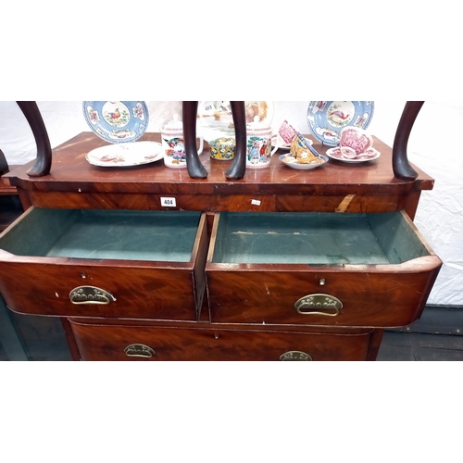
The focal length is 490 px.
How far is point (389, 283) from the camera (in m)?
1.171
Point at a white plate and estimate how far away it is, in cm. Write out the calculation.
Location: (126, 155)
Edges: (85, 158), (163, 151)
Span in pixels = √((163 - 85)² + (158 - 151)²) = 78 px
True span ≈ 24.0 cm
Depth = focal length × true span / span in pixels = 490 × 24.0 / 78 = 150.8 cm
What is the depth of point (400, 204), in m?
1.346
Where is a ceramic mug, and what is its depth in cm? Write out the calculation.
Location: (175, 143)
Edges: (174, 115), (178, 168)
Span in pixels = √((178 - 174)² + (168 - 115)²) = 53 px
True span ≈ 15.0 cm
Depth = focal length × true span / span in pixels = 490 × 15.0 / 53 = 138.7 cm
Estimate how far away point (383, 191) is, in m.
1.318
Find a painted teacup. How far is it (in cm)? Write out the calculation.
Location: (355, 141)
Edges: (339, 141), (372, 142)
Span in pixels = √((372 - 339)² + (142 - 141)²) = 33 px
True span ≈ 9.9 cm
Depth = focal length × true span / span in pixels = 490 × 9.9 / 33 = 147.0 cm
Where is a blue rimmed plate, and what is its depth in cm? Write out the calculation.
Location: (337, 118)
Edges: (308, 126), (373, 108)
Span in pixels = √((373 - 308)² + (126 - 108)²) = 67 px
True span ≈ 21.7 cm
Depth = focal length × true span / span in pixels = 490 × 21.7 / 67 = 158.7 cm
